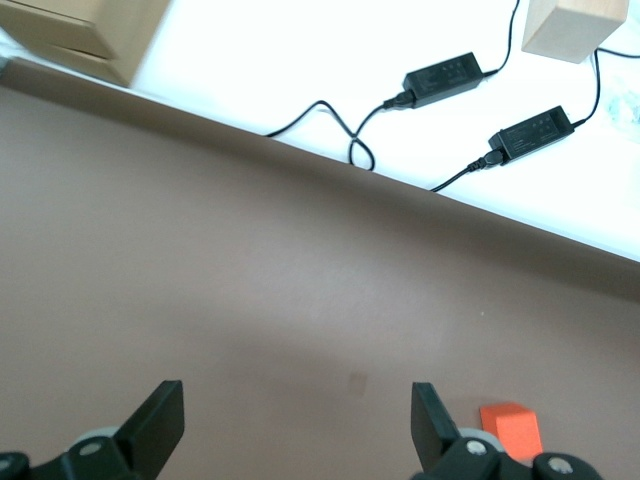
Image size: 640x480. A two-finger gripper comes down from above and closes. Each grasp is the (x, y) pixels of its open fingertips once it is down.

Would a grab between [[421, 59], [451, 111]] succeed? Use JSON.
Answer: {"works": true}

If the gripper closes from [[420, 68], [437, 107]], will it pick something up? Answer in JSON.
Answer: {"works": true}

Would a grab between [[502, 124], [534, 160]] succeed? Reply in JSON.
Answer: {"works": true}

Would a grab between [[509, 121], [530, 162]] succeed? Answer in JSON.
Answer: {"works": true}

